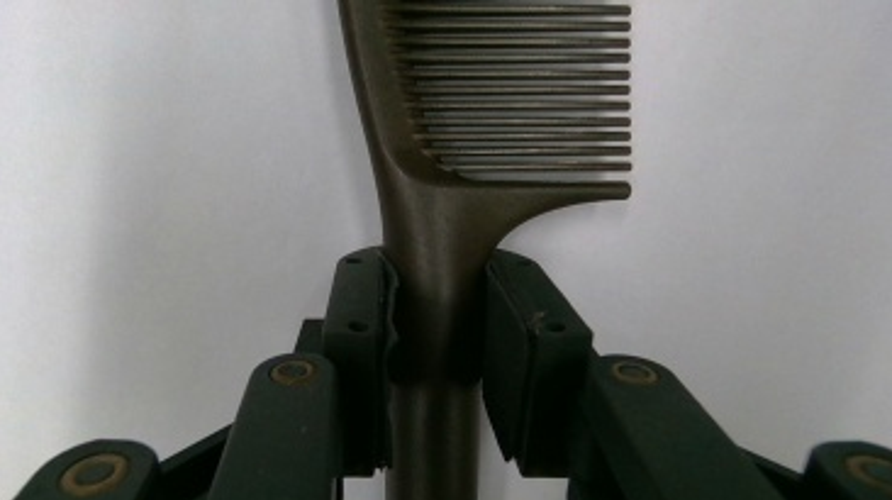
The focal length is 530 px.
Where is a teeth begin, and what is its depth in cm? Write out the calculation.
Position in the image: (513, 74)
Edges: (403, 90), (627, 90)
Size in pixels = 627 - 403 = 224 px
True size ≈ 3.9 cm
Distance = focal length * true size / size in pixels = 530 * 3.9 / 224 = 9.2 cm
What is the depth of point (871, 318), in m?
0.109
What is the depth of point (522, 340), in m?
0.076
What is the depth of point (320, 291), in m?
0.111
